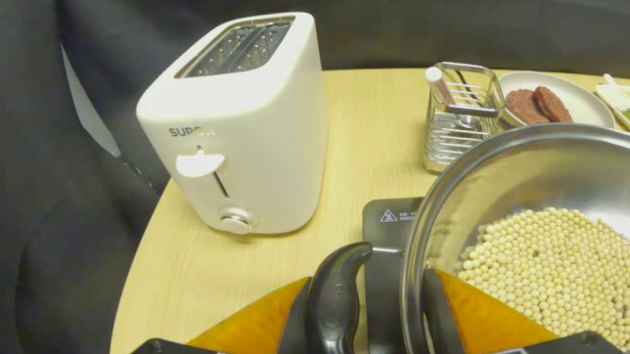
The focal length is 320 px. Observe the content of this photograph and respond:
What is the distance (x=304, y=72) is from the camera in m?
0.276

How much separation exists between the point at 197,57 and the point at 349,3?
30.9 cm

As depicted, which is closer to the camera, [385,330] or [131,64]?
[385,330]

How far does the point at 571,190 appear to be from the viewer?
199 millimetres

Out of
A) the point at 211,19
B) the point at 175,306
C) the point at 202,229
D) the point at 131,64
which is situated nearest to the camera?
the point at 175,306

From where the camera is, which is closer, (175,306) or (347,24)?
(175,306)

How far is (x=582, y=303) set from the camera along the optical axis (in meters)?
0.143

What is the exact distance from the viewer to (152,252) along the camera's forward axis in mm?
329

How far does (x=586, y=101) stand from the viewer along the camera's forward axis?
0.386 meters

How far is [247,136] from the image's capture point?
22.2 centimetres

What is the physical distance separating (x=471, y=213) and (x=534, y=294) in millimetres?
84

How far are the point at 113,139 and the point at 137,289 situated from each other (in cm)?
59.5

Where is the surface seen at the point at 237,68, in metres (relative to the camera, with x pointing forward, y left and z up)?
(0.261, 0.073, 0.107)

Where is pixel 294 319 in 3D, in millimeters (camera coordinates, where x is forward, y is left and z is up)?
(114, 10, -65)

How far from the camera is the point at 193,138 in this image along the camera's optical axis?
22.1cm

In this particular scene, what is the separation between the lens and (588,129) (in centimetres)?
17.8

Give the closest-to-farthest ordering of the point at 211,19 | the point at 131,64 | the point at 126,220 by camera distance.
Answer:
1. the point at 211,19
2. the point at 131,64
3. the point at 126,220

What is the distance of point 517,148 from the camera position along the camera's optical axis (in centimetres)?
19.1

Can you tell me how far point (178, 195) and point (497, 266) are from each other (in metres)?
0.372

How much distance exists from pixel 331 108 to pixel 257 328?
425 millimetres

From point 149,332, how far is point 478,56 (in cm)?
71.7

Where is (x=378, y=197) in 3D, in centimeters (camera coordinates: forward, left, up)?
(35.2, -7.1, -2.7)

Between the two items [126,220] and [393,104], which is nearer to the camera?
[393,104]
